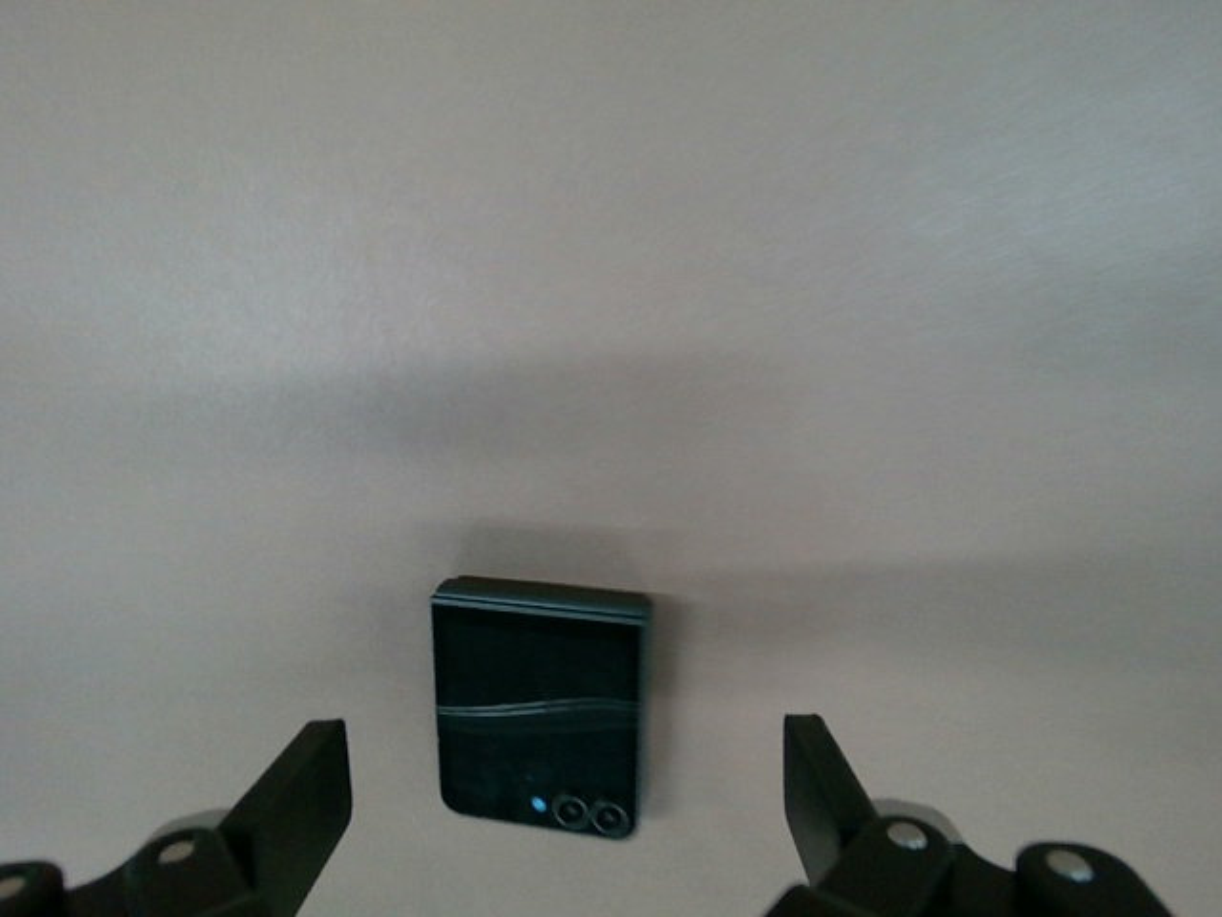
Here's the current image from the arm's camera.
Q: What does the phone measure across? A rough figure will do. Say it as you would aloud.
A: sixty-eight millimetres
